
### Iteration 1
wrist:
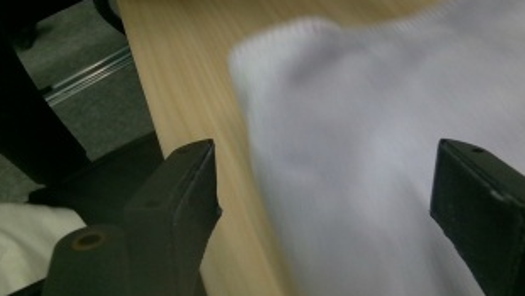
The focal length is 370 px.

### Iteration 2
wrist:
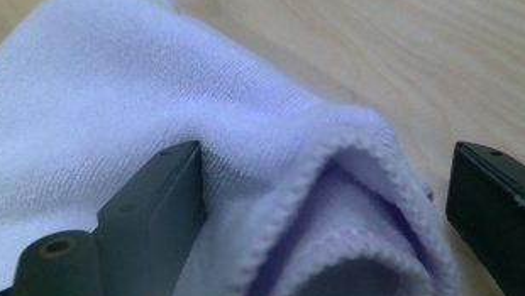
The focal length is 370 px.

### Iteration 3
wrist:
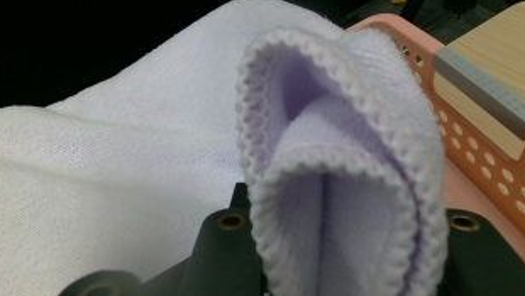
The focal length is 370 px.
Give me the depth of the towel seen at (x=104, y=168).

16.4 cm

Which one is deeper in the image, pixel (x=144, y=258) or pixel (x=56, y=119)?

pixel (x=56, y=119)

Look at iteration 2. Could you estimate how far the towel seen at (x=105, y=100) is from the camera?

14.9 cm

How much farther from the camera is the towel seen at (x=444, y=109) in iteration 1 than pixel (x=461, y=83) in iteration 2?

2.7 cm

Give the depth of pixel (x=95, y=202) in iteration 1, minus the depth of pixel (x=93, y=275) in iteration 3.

21.9 cm

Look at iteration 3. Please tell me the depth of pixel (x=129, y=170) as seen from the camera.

16.5 cm

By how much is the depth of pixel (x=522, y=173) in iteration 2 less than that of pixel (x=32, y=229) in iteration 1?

18.7 cm

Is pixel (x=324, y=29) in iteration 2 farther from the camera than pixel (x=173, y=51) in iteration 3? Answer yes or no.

no

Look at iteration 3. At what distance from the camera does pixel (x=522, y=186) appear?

20.2 cm

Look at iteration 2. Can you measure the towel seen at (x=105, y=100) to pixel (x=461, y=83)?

13.3 cm

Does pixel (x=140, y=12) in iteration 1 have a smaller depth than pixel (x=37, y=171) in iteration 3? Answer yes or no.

no

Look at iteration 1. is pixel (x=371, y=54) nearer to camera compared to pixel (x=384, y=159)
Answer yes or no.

no

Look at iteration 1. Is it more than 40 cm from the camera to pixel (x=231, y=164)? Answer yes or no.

no

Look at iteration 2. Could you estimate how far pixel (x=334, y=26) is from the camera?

15.5 cm

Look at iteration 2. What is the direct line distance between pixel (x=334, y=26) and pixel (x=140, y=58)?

8.1 cm

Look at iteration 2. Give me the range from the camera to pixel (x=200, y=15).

18.7 cm

